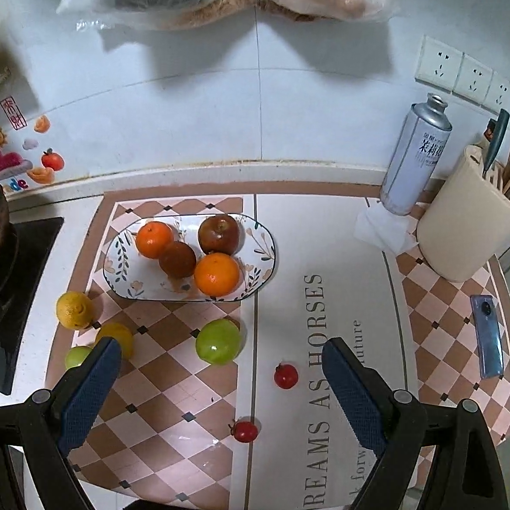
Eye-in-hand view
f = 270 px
Suppose the darker brown fruit at 178,258 gets nudged to the right in the picture; would it end up more centred?
Answer: yes
Gust hitting the darker brown fruit at 178,258 on its centre-facing side: would it move right or left in the photo?
Answer: left
